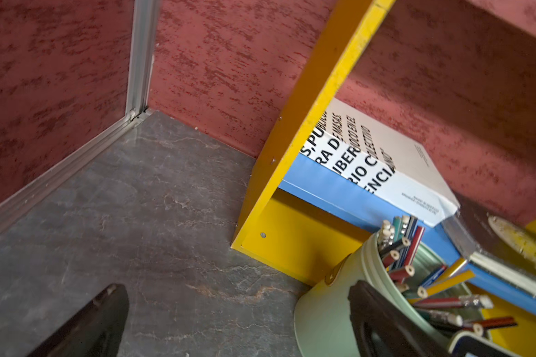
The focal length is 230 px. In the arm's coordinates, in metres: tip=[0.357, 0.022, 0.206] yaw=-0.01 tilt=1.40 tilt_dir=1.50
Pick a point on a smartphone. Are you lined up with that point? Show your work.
Smartphone: pixel (488, 353)
Spot straight below the gripper: below the picture
Offset right in the picture ≈ 0.198 m
Offset up in the picture ≈ 0.009 m
Picture right, in the arm's axes = (cos(yaw), sin(yaw)) = (cos(-0.01), sin(-0.01)) = (1.000, -0.010)
Picture up, in the arm's axes = (-sin(yaw), cos(yaw)) = (0.010, 1.000)
Move = offset right · picture right + offset up · picture up = 0.198 · (1.000, -0.010) + 0.009 · (0.010, 1.000) = (0.198, 0.007) m
Goal = tip + move = (0.357, 0.022) + (0.198, 0.007) = (0.555, 0.029) m
Length of the move = √(0.198² + 0.007²) = 0.198 m
Lined up (within 0.02 m)? 0.198 ≥ 0.02, so no
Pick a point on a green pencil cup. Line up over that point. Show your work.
Green pencil cup: pixel (328, 314)
Spot straight below the gripper: below the picture
Offset right in the picture ≈ 0.154 m
Offset up in the picture ≈ 0.065 m
Picture right, in the arm's axes = (cos(yaw), sin(yaw)) = (cos(-0.01), sin(-0.01)) = (1.000, -0.010)
Picture up, in the arm's axes = (-sin(yaw), cos(yaw)) = (0.010, 1.000)
Move = offset right · picture right + offset up · picture up = 0.154 · (1.000, -0.010) + 0.065 · (0.010, 1.000) = (0.155, 0.063) m
Goal = tip + move = (0.357, 0.022) + (0.155, 0.063) = (0.512, 0.085) m
Length of the move = √(0.155² + 0.063²) = 0.167 m
Lined up before the move (within 0.02 m)? 0.167 ≥ 0.02, so no
